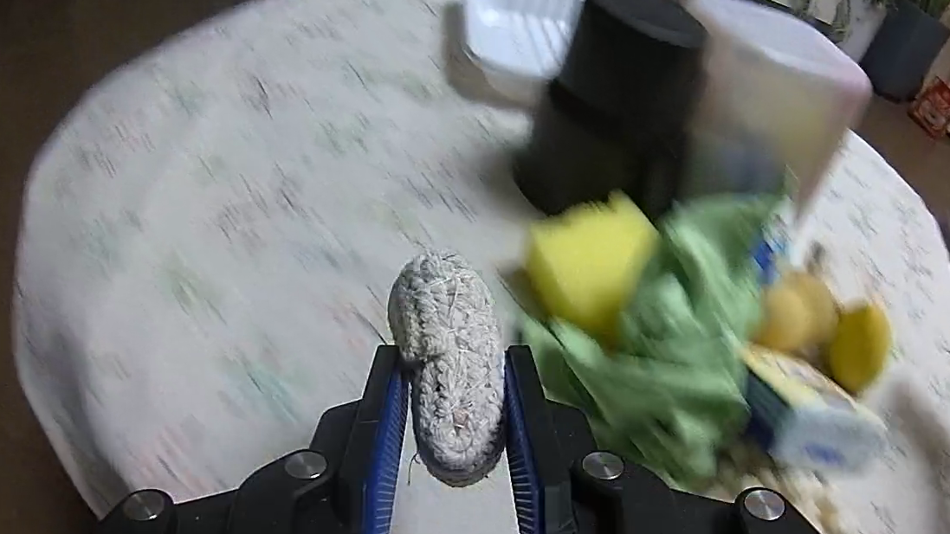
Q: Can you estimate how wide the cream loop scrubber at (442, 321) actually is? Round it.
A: Best guess: 2cm.
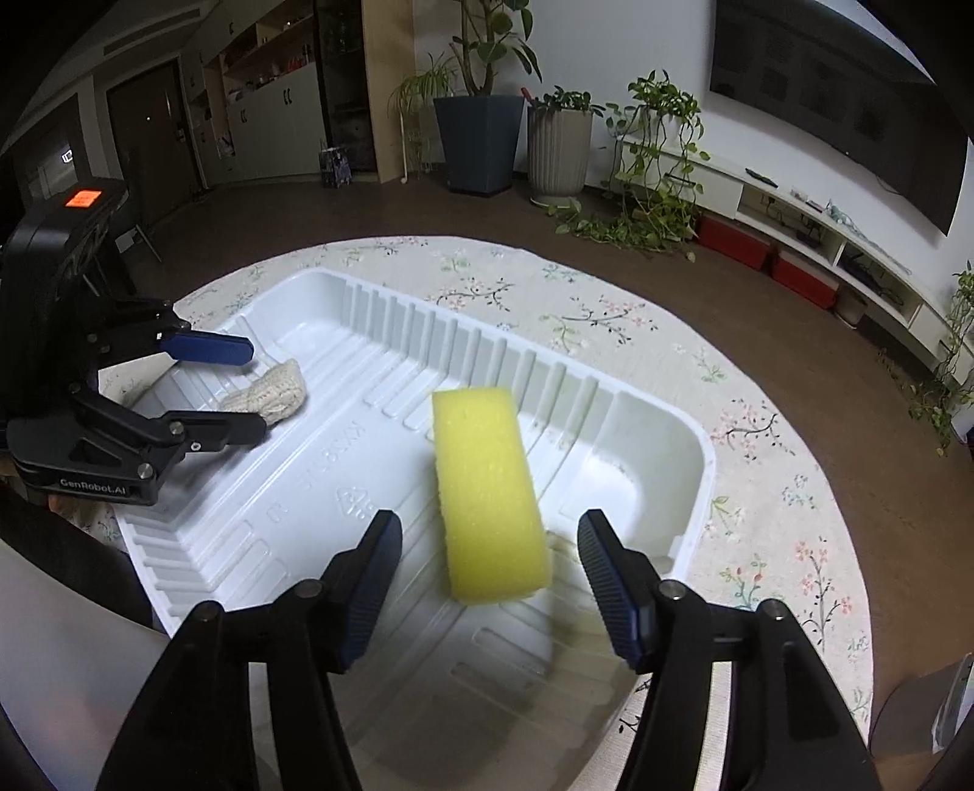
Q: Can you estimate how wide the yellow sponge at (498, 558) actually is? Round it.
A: Best guess: 2cm.
